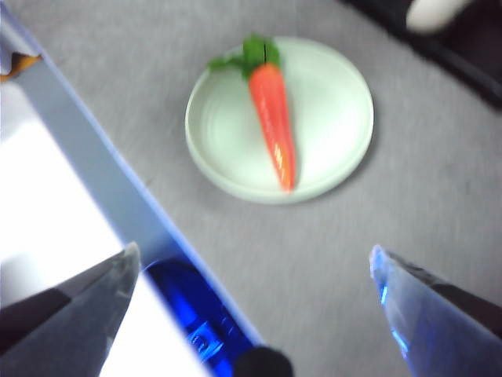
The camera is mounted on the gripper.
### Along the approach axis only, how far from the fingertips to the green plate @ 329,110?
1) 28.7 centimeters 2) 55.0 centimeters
1)

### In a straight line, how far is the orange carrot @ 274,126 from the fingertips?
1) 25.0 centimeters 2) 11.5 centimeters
1)

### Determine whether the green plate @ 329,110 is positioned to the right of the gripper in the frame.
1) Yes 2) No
1)

